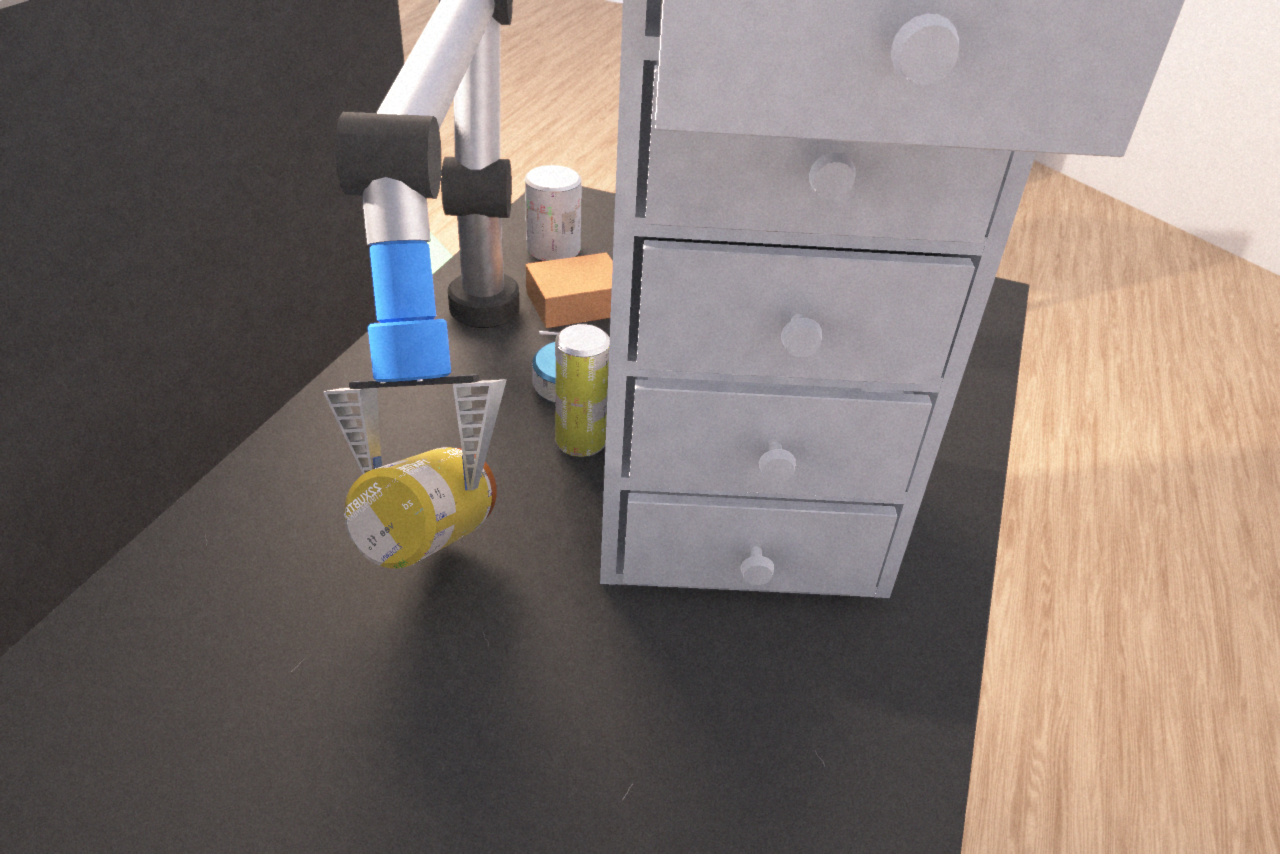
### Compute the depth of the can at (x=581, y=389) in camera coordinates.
around 36.5 in

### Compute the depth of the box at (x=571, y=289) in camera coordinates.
around 45.7 in

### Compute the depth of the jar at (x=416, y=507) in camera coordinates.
around 29.3 in

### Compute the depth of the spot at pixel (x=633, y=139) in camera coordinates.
around 23.4 in

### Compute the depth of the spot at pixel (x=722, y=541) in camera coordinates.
around 31.6 in

